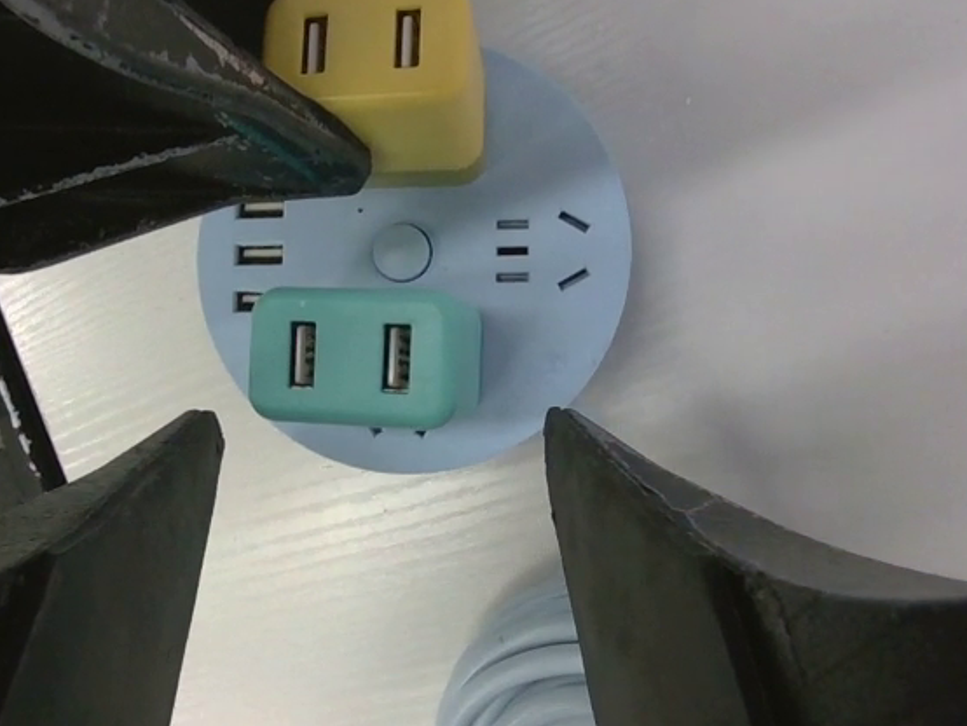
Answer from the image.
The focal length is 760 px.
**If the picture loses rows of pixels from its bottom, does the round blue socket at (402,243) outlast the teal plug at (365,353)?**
yes

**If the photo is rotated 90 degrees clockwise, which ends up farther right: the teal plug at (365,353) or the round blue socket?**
the round blue socket

